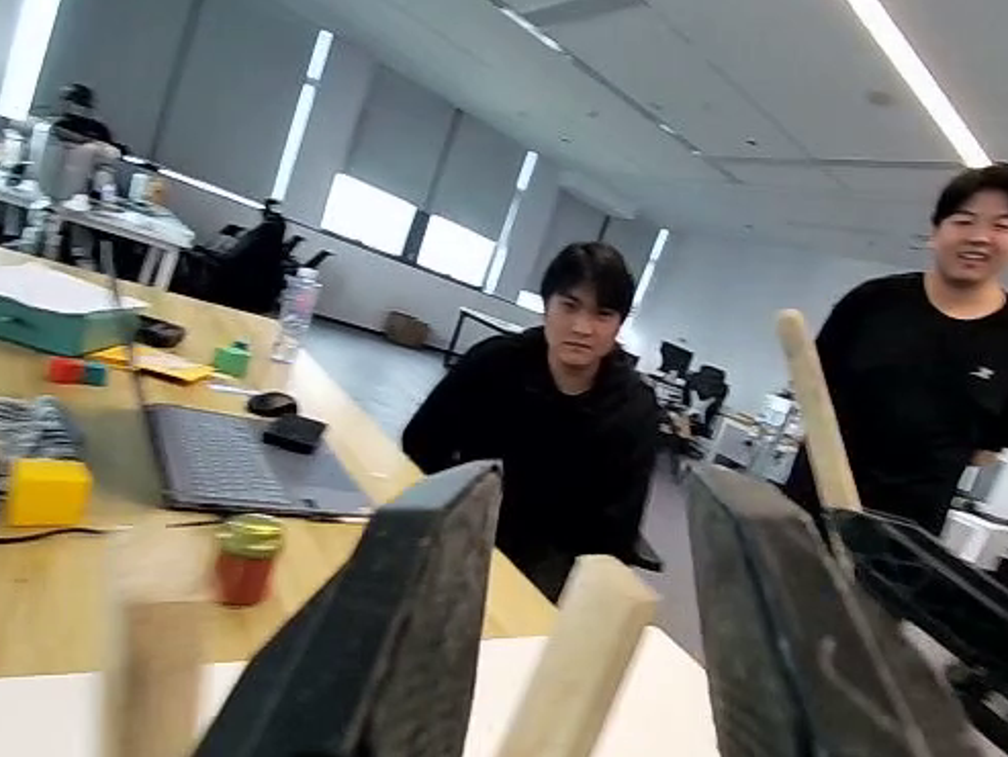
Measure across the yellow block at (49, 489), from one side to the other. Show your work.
True size ≈ 5.9 cm
Opposite edges: (49, 459), (49, 524)
Size in pixels = 524 − 459 = 65 px
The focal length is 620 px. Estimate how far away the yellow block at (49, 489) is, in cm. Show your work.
Depth = focal length × true size ÷ size in pixels = 620 × 5.9 ÷ 65 = 56.3 cm
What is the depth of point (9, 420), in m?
0.633
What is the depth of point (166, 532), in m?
0.612
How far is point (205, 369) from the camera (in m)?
1.107
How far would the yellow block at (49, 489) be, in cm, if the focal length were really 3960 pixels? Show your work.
Depth = focal length × true size ÷ size in pixels = 3960 × 5.9 ÷ 65 = 359.4 cm
